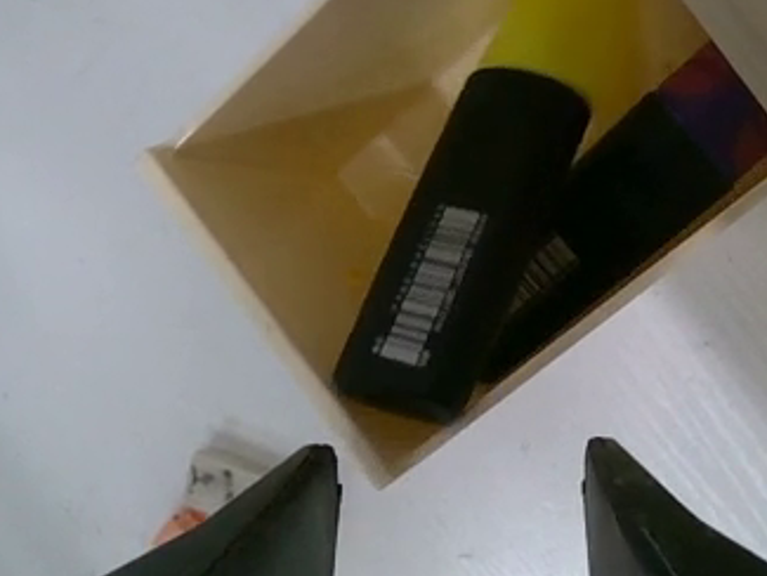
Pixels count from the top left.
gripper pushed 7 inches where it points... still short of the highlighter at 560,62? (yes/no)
no
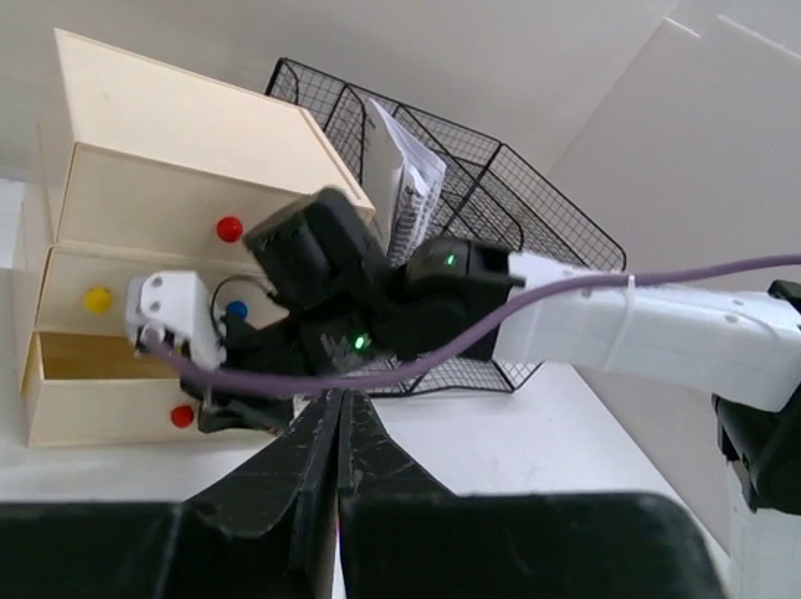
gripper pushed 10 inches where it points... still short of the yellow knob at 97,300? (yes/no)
no
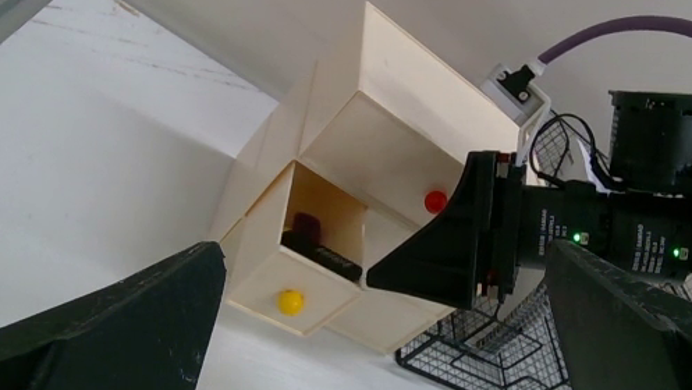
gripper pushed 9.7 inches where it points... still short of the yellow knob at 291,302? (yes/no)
no
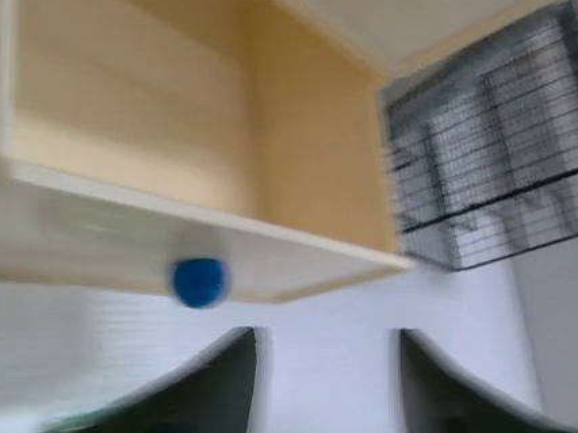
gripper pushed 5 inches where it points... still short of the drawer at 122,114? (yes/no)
no
